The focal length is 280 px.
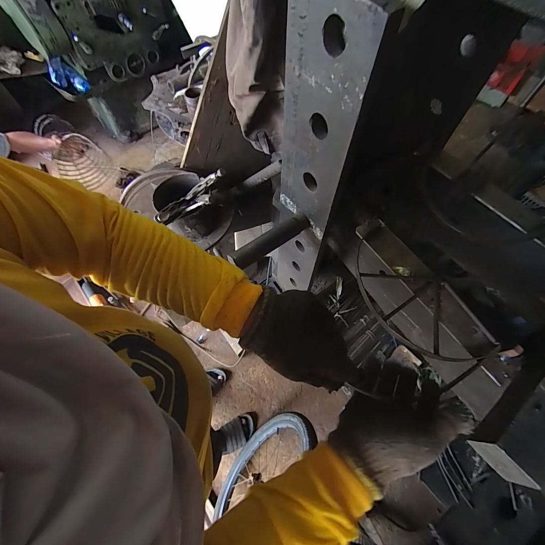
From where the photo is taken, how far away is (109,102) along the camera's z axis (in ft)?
5.902

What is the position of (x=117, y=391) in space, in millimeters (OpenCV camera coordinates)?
(-112, 86, 202)

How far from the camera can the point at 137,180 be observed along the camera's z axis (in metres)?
0.562

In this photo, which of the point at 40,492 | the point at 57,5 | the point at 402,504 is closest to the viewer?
the point at 40,492

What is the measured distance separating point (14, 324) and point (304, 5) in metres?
0.357

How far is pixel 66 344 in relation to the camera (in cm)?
17.5

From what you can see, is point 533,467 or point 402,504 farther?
point 402,504

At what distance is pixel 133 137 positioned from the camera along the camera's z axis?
6.356 ft

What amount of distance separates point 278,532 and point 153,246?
0.999 feet

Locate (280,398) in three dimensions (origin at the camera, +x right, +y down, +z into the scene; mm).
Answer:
(33, 545, 1212)

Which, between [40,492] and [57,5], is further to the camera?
[57,5]

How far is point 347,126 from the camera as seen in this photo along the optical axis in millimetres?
312

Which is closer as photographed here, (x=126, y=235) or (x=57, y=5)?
(x=126, y=235)

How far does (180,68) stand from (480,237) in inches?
36.78

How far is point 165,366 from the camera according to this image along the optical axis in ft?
1.054

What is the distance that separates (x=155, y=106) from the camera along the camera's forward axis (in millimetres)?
811

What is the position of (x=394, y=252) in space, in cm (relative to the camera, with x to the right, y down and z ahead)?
(18.8, -3.1, 43.2)

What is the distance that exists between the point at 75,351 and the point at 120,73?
1.991 meters

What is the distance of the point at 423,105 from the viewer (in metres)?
0.488

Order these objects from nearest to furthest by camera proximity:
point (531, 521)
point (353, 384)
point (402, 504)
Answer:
point (353, 384)
point (531, 521)
point (402, 504)

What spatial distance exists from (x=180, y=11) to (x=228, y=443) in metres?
1.588

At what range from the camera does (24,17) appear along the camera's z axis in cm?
126.6

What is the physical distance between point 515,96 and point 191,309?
262.6cm
